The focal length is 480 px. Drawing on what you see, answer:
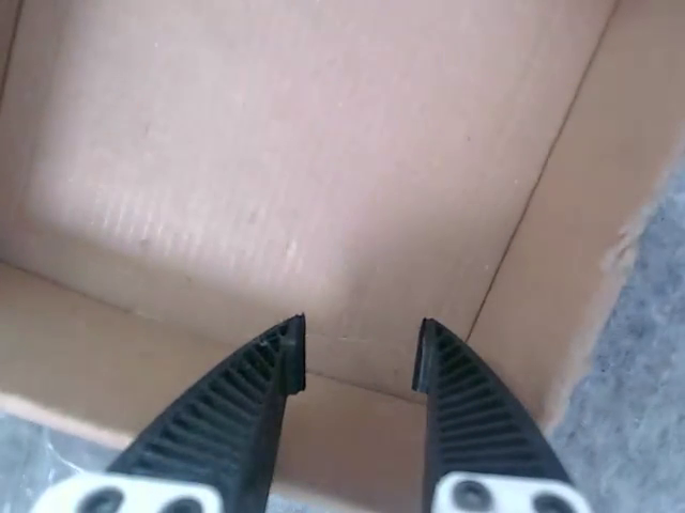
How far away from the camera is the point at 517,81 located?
0.466ft

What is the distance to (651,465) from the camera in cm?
15.8

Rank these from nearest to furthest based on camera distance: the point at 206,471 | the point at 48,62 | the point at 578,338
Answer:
the point at 206,471 → the point at 578,338 → the point at 48,62

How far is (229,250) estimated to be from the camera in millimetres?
151

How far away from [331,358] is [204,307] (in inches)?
1.74

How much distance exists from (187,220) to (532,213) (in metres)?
0.10

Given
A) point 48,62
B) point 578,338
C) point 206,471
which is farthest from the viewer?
point 48,62

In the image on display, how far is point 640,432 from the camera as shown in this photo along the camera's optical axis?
15.5 cm

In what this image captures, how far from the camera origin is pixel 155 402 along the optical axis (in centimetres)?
12.5

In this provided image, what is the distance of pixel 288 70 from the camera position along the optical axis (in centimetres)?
14.1

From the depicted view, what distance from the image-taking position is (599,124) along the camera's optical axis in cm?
12.8

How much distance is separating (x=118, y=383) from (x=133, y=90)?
8.3 cm

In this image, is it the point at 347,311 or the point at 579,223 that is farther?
the point at 347,311

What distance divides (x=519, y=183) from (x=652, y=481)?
0.11 meters

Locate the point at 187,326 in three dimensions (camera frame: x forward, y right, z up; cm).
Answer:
(15.7, -5.3, -2.2)

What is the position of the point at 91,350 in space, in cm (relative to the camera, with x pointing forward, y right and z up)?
(13.5, -7.2, -2.6)

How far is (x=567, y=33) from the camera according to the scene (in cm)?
14.0

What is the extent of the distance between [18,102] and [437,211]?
12.9 cm

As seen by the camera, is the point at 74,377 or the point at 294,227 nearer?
the point at 74,377

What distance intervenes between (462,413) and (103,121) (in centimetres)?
12.8

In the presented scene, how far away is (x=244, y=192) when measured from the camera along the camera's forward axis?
147 millimetres

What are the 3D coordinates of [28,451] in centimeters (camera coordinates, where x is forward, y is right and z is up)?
(15.3, -10.3, -6.2)

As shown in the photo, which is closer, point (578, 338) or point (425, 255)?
point (578, 338)
